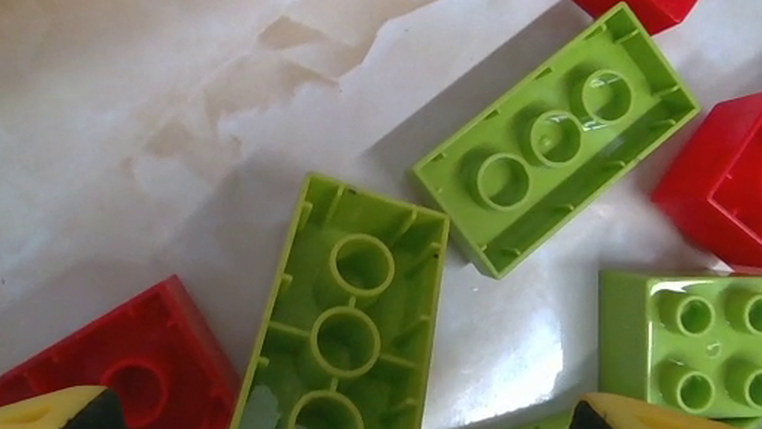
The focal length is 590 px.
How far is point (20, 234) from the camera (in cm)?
13.1
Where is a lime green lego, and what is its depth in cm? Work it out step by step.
Pixel: (566, 133)
Opposite edges: (514, 88), (598, 194)
Size in pixels = √((598 − 514)² + (194 − 88)²) = 135 px
Real size ≈ 3.1 cm
Distance = focal length × real size / size in pixels = 590 × 3.1 / 135 = 13.5 cm
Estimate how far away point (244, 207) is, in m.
0.137
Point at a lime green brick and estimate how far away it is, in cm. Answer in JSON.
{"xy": [685, 338], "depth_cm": 12.9}
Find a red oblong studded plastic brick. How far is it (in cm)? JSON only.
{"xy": [741, 189], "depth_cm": 13.0}
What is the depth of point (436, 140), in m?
0.143
